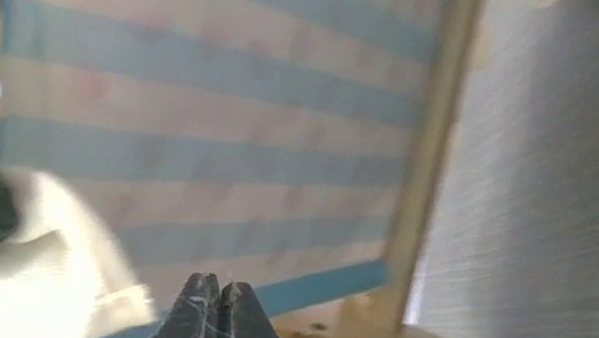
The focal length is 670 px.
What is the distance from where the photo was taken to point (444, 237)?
0.658 metres

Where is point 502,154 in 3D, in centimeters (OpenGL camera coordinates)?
(16.1, 1.1, -56.0)

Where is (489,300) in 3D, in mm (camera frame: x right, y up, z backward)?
(144, -101, -523)

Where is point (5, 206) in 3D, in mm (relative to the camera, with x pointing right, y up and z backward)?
(-86, -11, -188)

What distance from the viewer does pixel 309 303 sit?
40.6 centimetres

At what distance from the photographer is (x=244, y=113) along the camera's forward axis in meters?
0.303

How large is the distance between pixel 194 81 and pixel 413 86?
0.194 metres

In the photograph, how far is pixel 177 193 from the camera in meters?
0.280

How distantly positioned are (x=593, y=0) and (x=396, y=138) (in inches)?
6.11

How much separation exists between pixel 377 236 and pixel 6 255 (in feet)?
0.983

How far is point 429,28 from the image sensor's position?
1.392 feet

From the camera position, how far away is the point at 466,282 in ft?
1.901

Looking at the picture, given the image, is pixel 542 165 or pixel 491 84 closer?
pixel 542 165

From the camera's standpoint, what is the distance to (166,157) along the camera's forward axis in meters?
0.270

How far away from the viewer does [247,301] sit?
0.128 meters

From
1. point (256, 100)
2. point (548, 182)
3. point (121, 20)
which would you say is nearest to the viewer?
point (121, 20)

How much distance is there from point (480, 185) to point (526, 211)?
105 mm

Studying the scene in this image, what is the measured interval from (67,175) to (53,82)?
33 millimetres

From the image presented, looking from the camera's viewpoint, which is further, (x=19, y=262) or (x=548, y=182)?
(x=548, y=182)

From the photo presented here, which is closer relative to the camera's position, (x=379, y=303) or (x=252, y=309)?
(x=252, y=309)

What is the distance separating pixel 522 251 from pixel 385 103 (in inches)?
6.32

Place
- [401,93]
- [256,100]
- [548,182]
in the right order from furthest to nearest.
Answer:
[548,182], [401,93], [256,100]

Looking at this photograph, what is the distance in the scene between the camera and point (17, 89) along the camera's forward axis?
209mm
